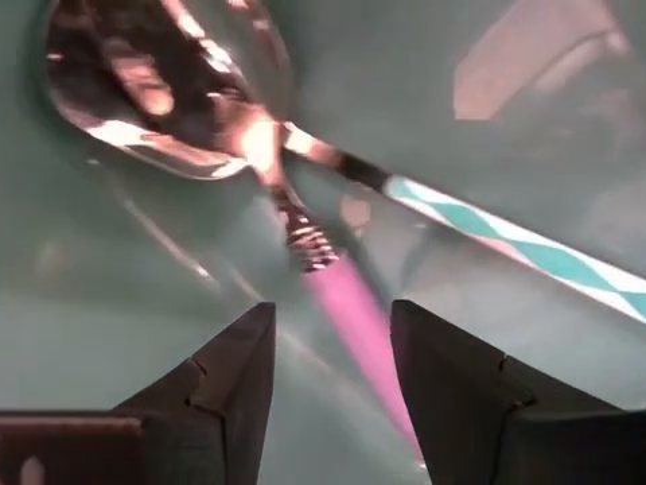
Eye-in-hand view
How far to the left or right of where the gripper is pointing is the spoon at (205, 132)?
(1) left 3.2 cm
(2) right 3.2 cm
(1)
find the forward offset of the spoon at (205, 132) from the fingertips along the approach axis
0.7 cm
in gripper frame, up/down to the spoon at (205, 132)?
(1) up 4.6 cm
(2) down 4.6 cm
(1)
